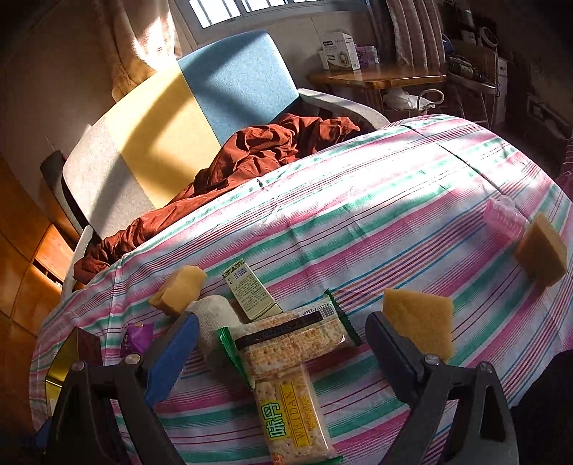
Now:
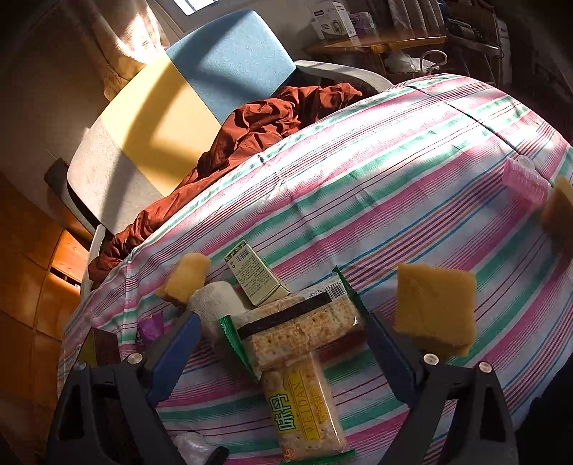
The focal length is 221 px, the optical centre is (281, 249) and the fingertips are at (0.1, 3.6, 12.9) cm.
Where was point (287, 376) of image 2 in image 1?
[278, 386]
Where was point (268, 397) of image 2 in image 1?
[260, 406]
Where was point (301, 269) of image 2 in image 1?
[293, 290]
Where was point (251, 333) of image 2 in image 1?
[248, 344]
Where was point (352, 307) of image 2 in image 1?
[341, 325]
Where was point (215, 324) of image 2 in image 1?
[211, 335]
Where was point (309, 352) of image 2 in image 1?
[300, 364]
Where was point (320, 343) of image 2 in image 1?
[311, 356]
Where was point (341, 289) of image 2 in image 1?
[331, 309]
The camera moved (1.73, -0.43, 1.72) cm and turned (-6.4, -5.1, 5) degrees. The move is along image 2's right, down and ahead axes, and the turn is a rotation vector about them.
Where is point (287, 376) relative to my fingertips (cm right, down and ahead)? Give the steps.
Match in image 1: (278, 386)
Lens distortion: too large to triangulate
Depth by eye ≈ 15.1 cm
Right of the camera ≈ 0.4 cm
Down from the camera ≈ 9.8 cm
From the fingertips = (right, down, depth) - fingertips = (0.4, 9.8, 15.1) - (0.1, 3.6, 12.9) = (0.3, 6.2, 2.2) cm
Would closing now pinch that exact spot? no
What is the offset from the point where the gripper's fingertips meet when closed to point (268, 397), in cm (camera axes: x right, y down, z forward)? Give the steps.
Match in image 1: (260, 406)
Lens distortion: too large to triangulate
Depth by eye ≈ 14.6 cm
Right of the camera ≈ -1.0 cm
Down from the camera ≈ 11.7 cm
From the fingertips = (right, down, depth) - fingertips = (-1.0, 11.7, 14.6) - (0.1, 3.6, 12.9) = (-1.1, 8.1, 1.7) cm
Would closing now pinch that exact spot? no
